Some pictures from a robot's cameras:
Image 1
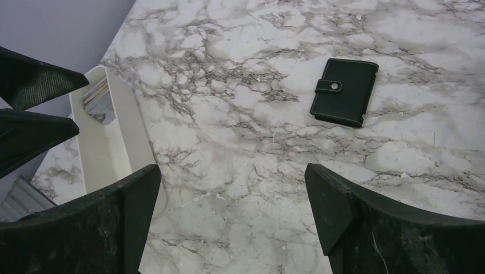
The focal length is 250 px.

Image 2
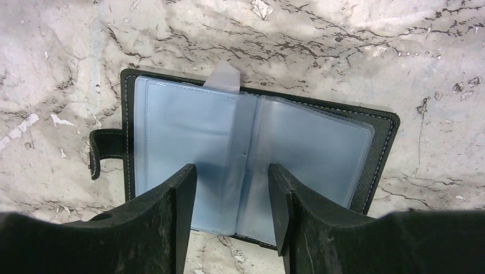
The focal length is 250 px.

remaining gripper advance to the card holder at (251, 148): 0.9 centimetres.
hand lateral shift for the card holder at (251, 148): 1.1 centimetres to the right.
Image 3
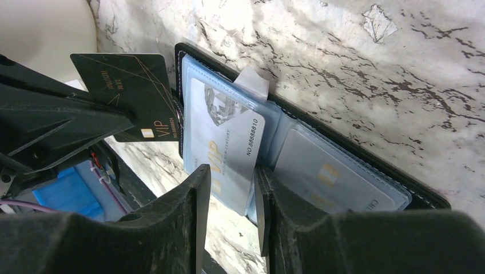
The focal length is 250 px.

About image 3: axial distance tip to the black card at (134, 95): 5.0 centimetres.
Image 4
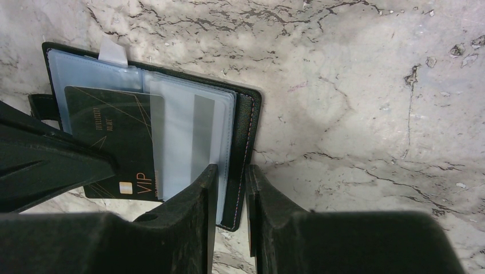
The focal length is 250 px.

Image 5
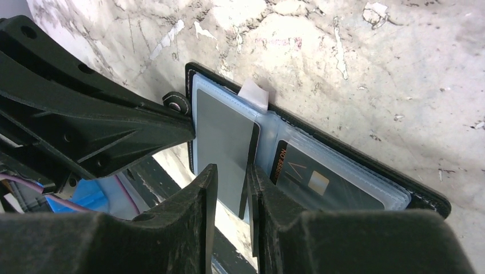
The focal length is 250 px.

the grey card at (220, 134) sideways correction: 0.8 centimetres to the left.
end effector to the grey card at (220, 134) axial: 2.2 centimetres.
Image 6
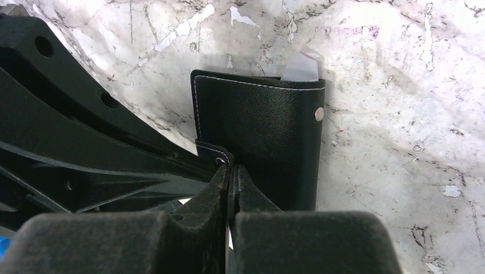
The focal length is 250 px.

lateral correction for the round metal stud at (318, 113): Right.
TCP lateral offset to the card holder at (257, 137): 1.4 centimetres to the right.
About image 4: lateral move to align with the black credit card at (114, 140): 7.6 centimetres to the left.
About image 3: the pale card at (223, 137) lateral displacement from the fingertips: 0.5 centimetres to the left.
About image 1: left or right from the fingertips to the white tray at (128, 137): Left.
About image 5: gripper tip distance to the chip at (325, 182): 5.7 centimetres.
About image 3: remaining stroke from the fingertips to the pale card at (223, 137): 1.3 centimetres.
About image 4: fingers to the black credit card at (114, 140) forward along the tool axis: 2.0 centimetres.
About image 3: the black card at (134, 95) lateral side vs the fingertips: Left.
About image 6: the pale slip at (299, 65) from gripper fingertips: 7.0 centimetres.
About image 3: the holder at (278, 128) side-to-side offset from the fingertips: 2.4 centimetres to the right.
